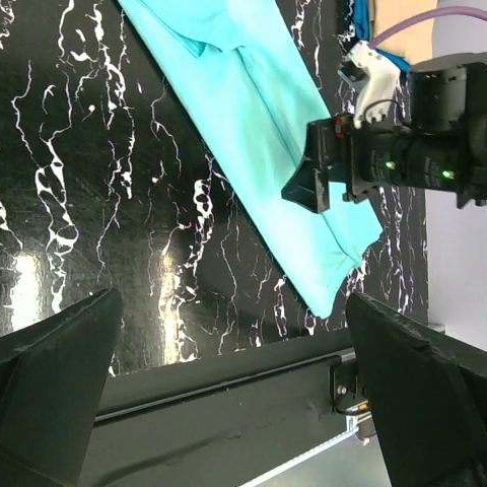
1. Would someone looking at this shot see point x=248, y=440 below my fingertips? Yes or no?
yes
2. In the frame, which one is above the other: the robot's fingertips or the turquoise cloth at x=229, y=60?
the turquoise cloth at x=229, y=60
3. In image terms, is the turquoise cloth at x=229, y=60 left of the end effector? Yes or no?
yes
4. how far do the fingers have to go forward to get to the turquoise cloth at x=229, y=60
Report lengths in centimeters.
approximately 39 cm
